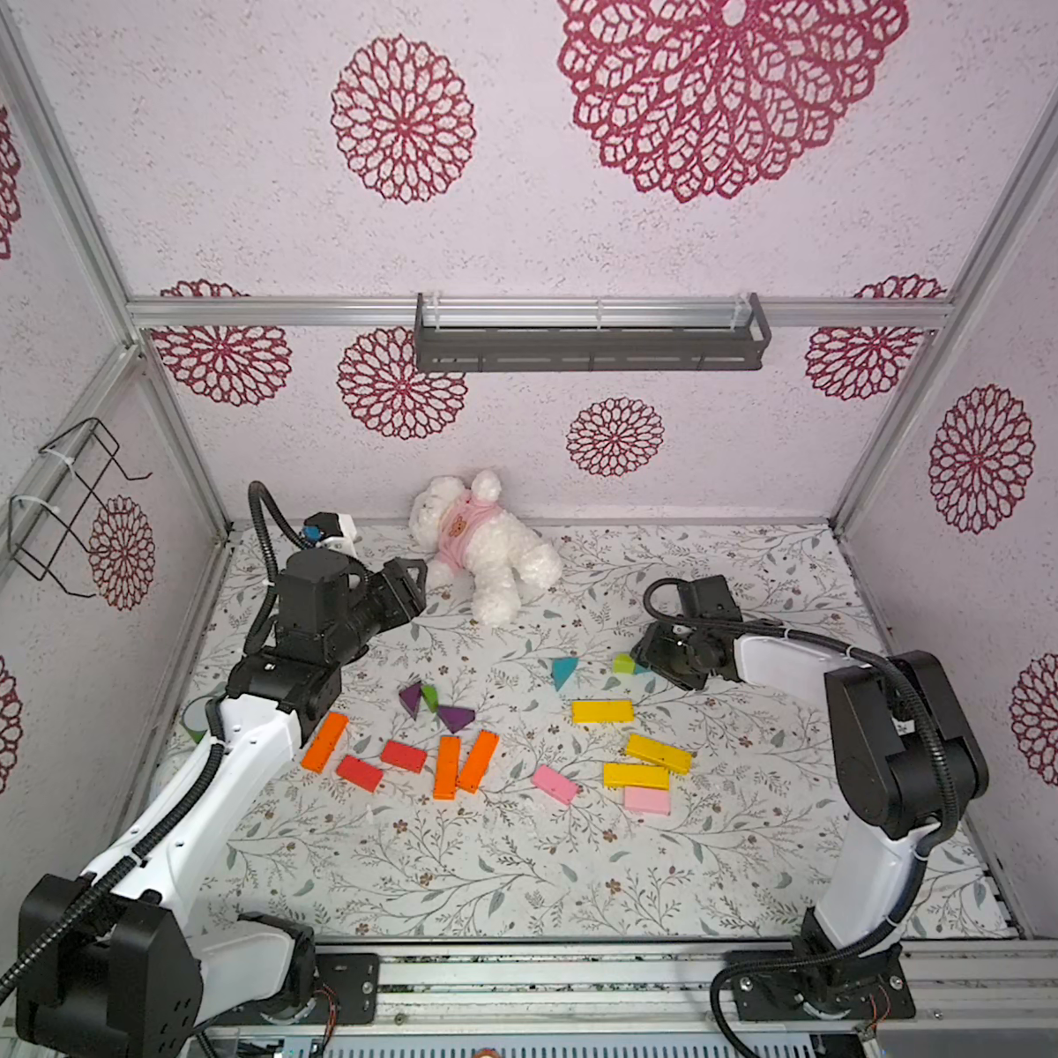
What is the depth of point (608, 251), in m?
0.90
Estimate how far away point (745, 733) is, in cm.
96.4
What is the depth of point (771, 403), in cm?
109.0
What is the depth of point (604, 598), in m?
1.13
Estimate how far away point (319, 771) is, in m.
0.93
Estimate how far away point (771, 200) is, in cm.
84.7
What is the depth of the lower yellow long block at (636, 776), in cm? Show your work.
Edge pixels: (602, 773), (669, 779)
Physical size: about 9.3 cm
Size in pixels = sqrt((669 - 602)^2 + (779 - 773)^2) = 67 px
Focal length: about 660 px
Depth = focal length * physical size / size in pixels = 660 * 9.3 / 67 = 91.6 cm
